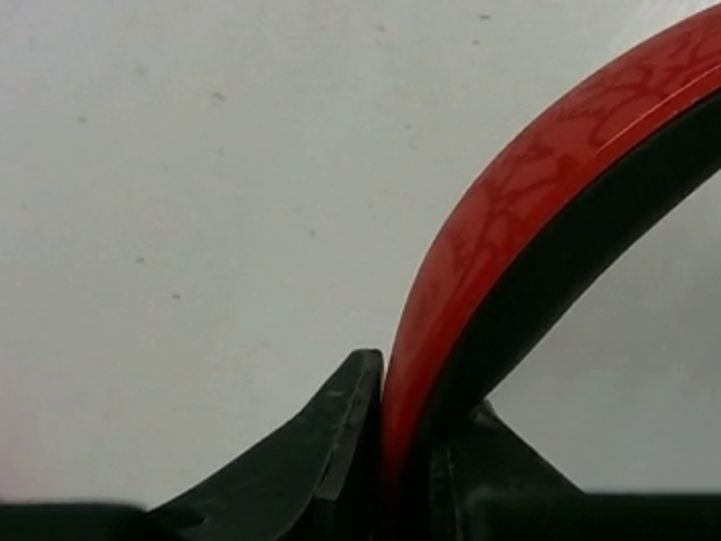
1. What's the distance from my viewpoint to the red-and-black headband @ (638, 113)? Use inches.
~3.5 inches
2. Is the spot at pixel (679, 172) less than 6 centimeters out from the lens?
no
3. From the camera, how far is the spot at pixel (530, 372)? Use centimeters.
~37.7 centimeters
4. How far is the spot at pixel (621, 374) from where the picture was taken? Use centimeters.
~36.2 centimeters
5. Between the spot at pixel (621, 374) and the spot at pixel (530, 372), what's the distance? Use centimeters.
~4.3 centimeters
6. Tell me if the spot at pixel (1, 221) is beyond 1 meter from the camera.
no
